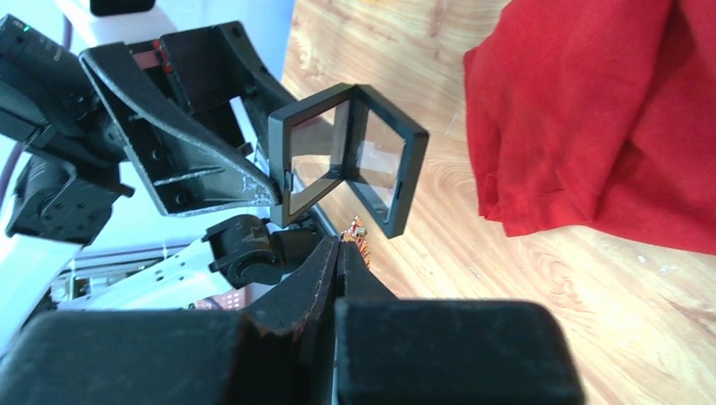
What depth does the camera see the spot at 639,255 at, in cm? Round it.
~21 centimetres
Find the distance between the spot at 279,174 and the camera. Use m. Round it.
~0.19 metres
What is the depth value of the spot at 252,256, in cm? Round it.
~44 centimetres
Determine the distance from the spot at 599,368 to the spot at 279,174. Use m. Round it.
~0.23 metres
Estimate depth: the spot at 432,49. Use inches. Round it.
~13 inches
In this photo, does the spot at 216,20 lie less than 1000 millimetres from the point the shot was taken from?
yes
